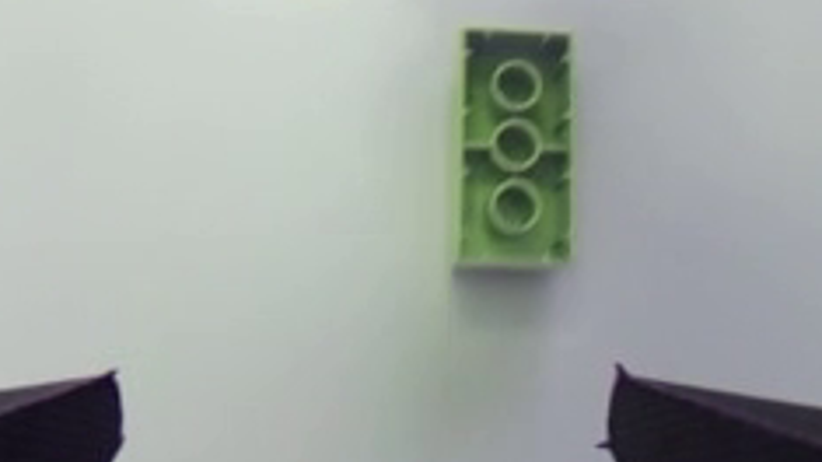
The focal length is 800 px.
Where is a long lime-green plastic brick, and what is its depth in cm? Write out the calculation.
Position in the image: (515, 61)
Edges: (514, 33), (514, 267)
Size in pixels = 267 − 33 = 234 px
Physical size ≈ 6.3 cm
Depth = focal length × physical size / size in pixels = 800 × 6.3 / 234 = 21.5 cm
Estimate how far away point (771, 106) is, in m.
0.225
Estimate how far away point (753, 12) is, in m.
0.230
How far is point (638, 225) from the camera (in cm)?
22.1
